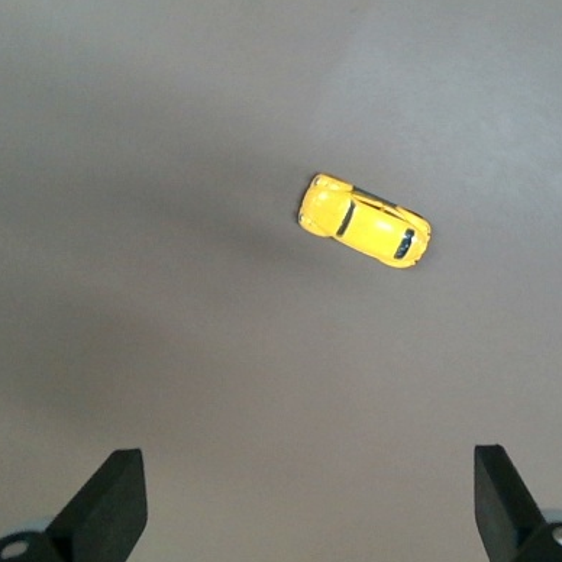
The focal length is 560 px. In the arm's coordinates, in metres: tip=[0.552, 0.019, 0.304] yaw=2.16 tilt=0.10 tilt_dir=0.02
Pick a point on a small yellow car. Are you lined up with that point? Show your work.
Small yellow car: pixel (342, 212)
Spot straight below the gripper: (351, 247)
Gap right in the picture ≈ -0.005 m
Gap up in the picture ≈ 0.034 m
Picture right, in the arm's axes = (cos(yaw), sin(yaw)) = (cos(2.16), sin(2.16)) = (-0.556, 0.831)
Picture up, in the arm's axes = (-sin(yaw), cos(yaw)) = (-0.831, -0.556)
Move = gap right · picture right + gap up · picture up = -0.005 · (-0.556, 0.831) + 0.034 · (-0.831, -0.556) = (-0.025, -0.023) m
New position = tip + move = (0.552, 0.019) + (-0.025, -0.023) = (0.527, -0.004) m
Distance to move = √((-0.025)² + (-0.023)²) = 0.034 m
Lined up (within 0.02 m)? 0.034 ≥ 0.02, so no
